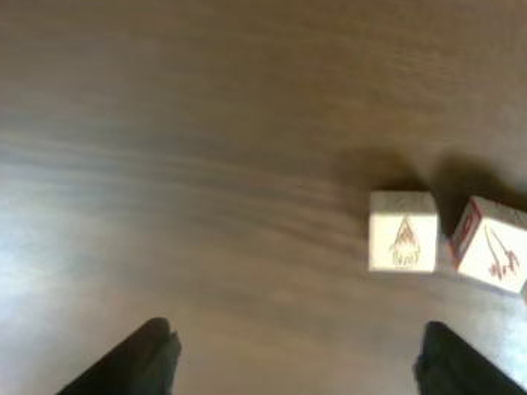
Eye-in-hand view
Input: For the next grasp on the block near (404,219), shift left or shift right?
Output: right
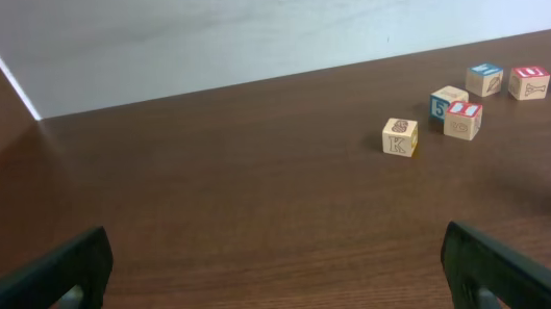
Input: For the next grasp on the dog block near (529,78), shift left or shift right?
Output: right
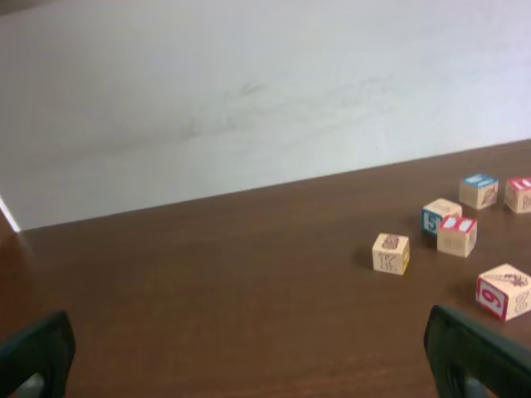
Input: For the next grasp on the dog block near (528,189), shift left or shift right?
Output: right
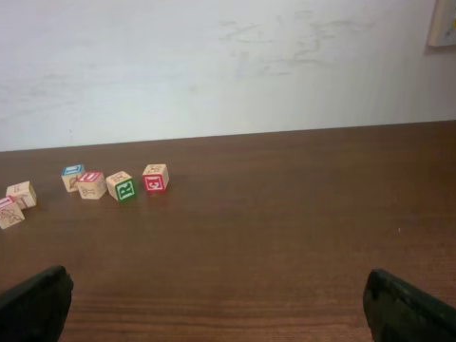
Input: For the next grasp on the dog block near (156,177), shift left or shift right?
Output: left
